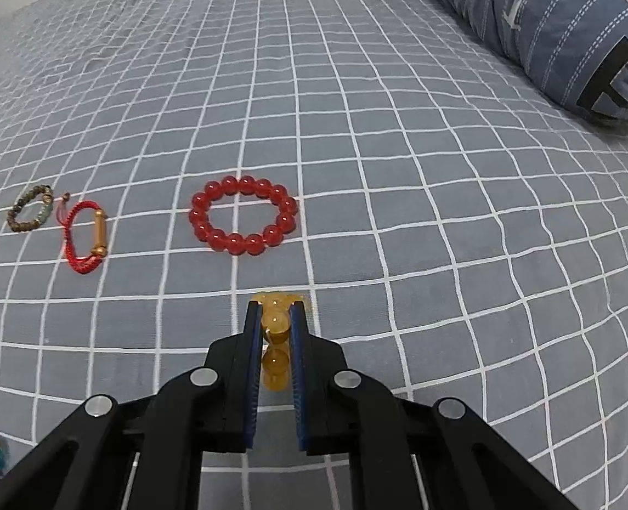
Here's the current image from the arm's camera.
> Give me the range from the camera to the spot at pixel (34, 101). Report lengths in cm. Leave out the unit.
36.4
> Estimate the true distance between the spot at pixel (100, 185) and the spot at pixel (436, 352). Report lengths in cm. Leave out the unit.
30.3
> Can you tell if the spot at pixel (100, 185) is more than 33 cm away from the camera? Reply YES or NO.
NO.
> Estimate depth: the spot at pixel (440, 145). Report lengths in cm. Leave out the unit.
28.2
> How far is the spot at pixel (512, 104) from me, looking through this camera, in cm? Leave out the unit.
33.4
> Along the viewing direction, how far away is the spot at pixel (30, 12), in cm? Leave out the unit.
55.9
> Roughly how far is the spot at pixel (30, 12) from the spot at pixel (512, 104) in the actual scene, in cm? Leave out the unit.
128.5
